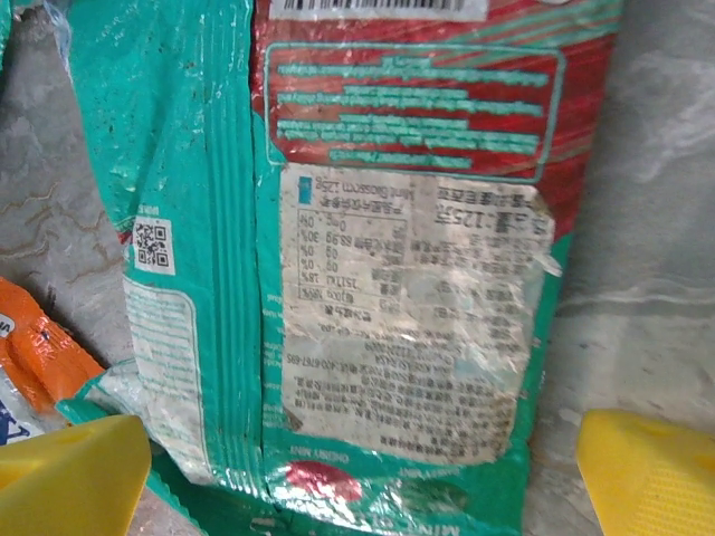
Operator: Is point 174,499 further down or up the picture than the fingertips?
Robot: down
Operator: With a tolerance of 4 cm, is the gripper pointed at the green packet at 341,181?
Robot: no
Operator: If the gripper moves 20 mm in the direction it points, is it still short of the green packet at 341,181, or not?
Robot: no
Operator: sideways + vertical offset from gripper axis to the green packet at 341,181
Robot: left: 0.4 cm; up: 5.3 cm
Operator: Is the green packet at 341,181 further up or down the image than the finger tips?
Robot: up
